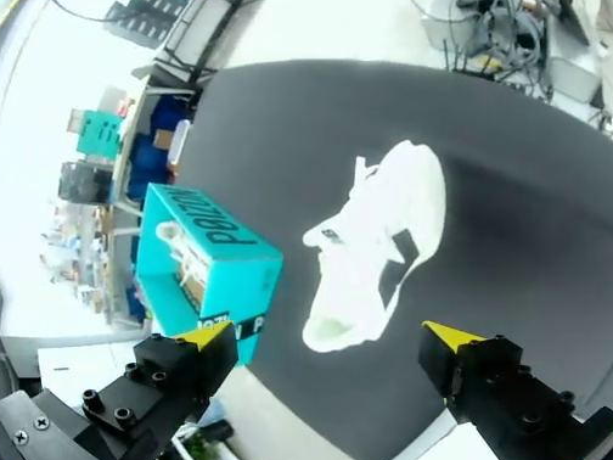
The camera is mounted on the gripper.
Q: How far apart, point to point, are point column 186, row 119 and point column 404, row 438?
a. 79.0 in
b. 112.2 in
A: b.
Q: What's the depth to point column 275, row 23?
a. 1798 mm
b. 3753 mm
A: a.
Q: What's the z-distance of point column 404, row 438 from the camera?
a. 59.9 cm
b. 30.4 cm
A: b.
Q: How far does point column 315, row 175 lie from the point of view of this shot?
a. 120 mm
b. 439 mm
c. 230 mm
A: b.
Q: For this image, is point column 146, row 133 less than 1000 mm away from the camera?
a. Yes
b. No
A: b.
